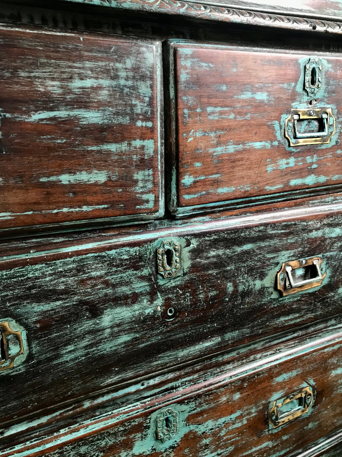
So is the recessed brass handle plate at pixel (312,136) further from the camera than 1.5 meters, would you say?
No.
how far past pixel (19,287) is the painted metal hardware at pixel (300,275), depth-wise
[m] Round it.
0.21 meters.
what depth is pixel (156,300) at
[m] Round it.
0.58 meters.
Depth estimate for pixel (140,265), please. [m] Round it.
0.56 meters.
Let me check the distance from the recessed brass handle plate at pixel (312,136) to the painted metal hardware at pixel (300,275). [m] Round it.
0.23 meters.
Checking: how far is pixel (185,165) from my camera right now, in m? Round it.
0.57 meters.
